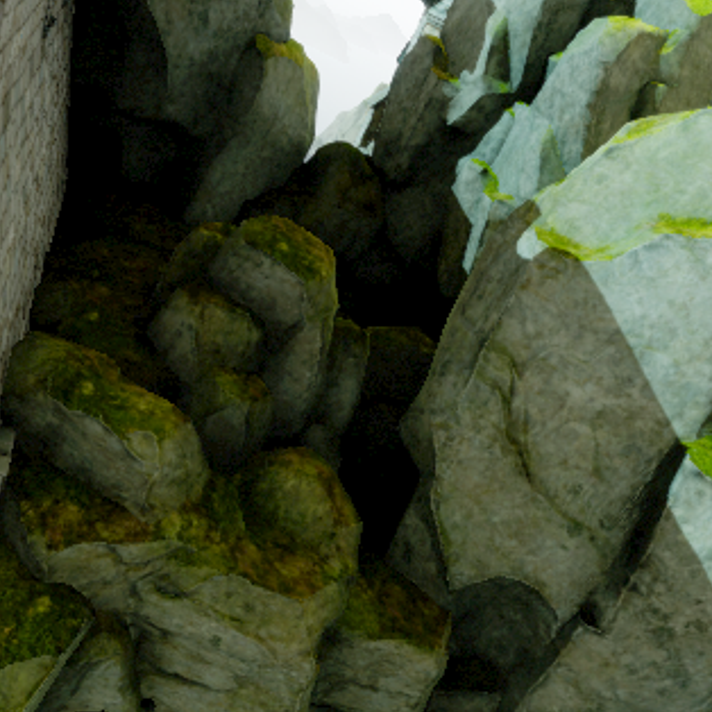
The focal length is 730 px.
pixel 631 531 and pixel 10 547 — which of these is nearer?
pixel 10 547

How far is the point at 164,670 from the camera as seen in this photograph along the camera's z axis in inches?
409

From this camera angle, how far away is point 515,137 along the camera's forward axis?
60.9 feet

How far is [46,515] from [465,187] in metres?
13.2

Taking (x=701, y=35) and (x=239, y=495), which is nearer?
(x=239, y=495)

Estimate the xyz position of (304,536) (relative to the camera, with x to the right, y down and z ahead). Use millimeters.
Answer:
(-890, 3059, 11873)

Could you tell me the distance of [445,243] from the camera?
768 inches

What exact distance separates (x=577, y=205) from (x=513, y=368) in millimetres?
2784

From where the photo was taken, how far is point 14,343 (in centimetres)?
1146

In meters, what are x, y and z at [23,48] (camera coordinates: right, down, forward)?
(-4.38, -3.97, 9.54)

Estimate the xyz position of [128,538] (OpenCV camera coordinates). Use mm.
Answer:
(-3259, 2620, 9853)

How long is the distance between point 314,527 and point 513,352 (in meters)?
4.31

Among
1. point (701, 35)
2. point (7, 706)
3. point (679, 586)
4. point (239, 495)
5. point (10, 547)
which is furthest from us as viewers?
point (701, 35)

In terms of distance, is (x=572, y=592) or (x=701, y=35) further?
(x=701, y=35)

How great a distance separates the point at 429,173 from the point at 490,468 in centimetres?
1059

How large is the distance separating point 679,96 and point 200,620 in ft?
51.6

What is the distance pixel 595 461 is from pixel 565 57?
10351 mm

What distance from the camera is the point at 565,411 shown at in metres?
11.5

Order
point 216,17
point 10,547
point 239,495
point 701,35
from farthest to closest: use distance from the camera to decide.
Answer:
point 701,35, point 216,17, point 239,495, point 10,547

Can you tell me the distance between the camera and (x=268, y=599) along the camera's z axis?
10405 mm

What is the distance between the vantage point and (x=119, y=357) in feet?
40.3

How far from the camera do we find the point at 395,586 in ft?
40.7

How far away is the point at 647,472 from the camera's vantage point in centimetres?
1114
